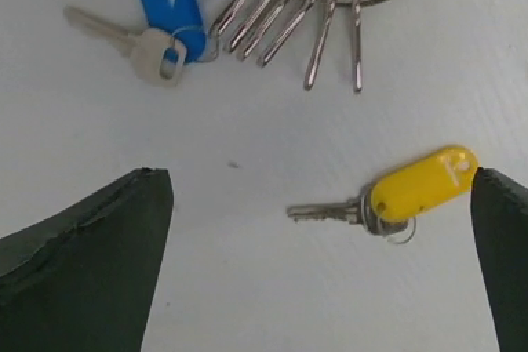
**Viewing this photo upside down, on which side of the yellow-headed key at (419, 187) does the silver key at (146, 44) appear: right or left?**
Right

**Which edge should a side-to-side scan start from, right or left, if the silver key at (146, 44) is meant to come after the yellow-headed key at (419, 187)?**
Right

